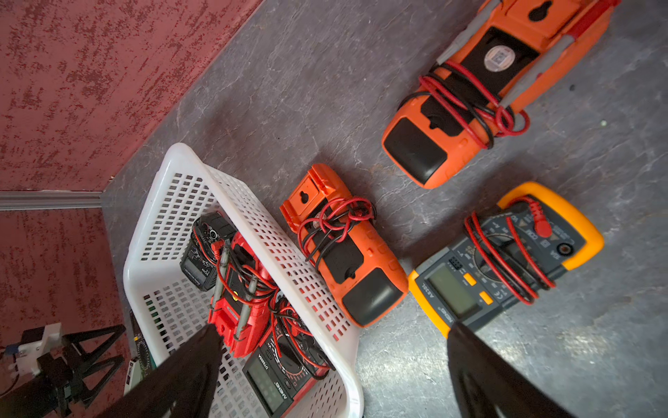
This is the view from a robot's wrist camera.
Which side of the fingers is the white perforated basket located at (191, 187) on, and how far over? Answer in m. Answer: Seen from the wrist camera, the white perforated basket is offset from the fingertips by 0.205 metres left.
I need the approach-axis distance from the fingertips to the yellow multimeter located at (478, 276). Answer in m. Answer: Along where the gripper points, the separation between its tips and the yellow multimeter is 0.093 metres.
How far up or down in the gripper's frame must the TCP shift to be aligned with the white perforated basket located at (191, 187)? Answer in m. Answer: In the gripper frame, the vertical correction needed to align with the white perforated basket located at (191, 187) is 0.044 metres down.
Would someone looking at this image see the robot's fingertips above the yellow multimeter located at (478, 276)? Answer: No.
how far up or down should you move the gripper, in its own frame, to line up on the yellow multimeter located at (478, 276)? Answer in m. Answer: The up/down offset of the yellow multimeter located at (478, 276) from the tool axis, in gripper coordinates, is 0.053 metres down.
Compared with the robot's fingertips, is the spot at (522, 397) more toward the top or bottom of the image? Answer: The spot at (522, 397) is closer to the bottom edge than the robot's fingertips.
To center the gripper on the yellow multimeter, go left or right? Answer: To grasp the yellow multimeter, the jaws have to slide right.
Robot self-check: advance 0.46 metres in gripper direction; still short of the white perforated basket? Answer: No.
